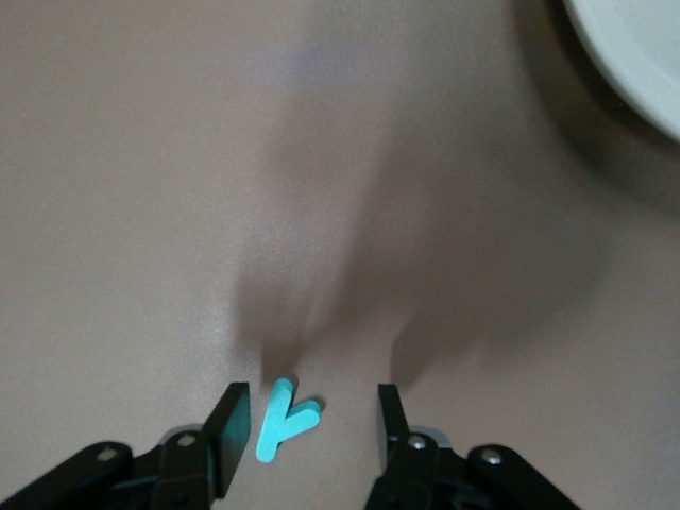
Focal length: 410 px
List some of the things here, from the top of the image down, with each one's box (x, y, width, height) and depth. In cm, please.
1. white plate: [565, 0, 115, 140], 14.3 cm
2. turquoise plastic letter: [256, 378, 65, 84], 17.2 cm

